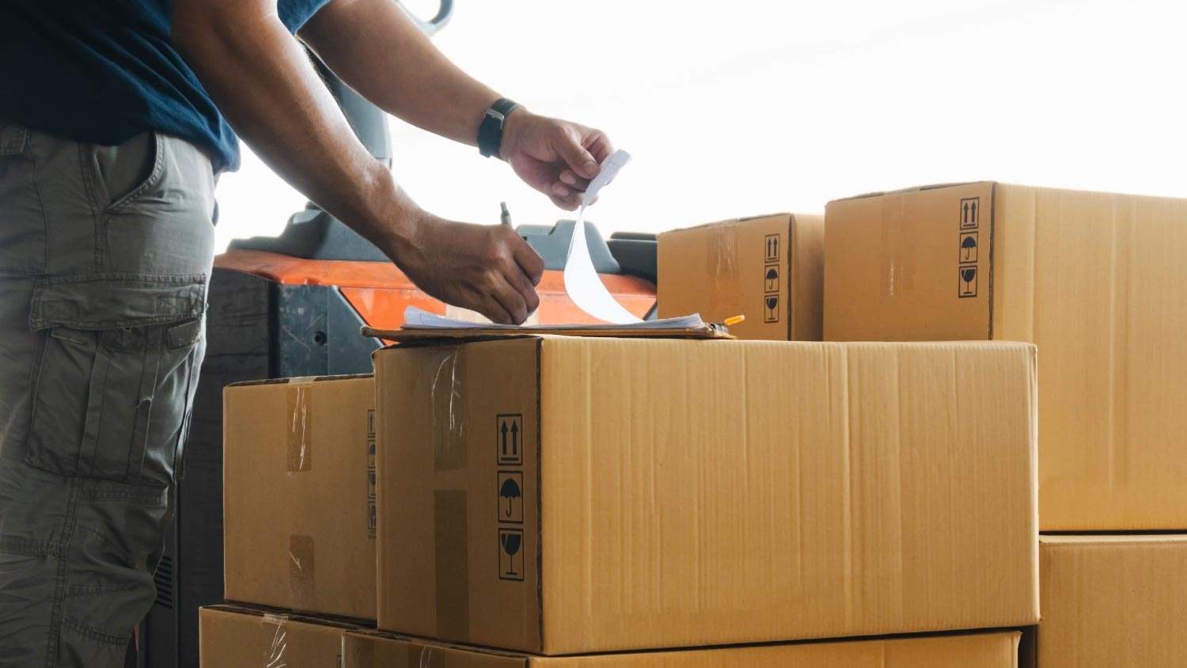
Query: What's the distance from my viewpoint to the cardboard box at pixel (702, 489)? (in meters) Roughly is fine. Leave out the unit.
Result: 1.5
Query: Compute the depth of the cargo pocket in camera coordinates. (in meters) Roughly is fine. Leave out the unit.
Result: 1.6
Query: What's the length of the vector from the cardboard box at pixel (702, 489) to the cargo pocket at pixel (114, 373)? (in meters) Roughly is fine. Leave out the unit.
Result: 0.6
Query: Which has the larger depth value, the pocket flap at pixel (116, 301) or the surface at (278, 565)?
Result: surface at (278, 565)
